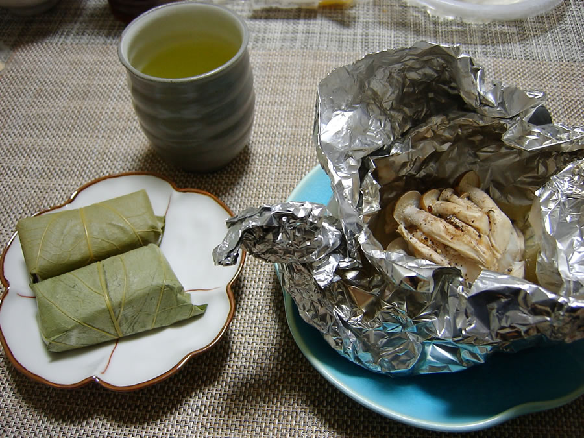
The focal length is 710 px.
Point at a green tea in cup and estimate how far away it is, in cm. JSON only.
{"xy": [187, 56], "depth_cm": 41.1}
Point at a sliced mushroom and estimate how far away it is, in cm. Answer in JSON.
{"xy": [459, 229], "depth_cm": 33.5}
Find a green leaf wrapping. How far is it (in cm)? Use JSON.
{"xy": [111, 300], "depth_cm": 33.9}
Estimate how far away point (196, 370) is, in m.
0.35
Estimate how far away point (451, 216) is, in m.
0.34
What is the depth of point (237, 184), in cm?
41.9
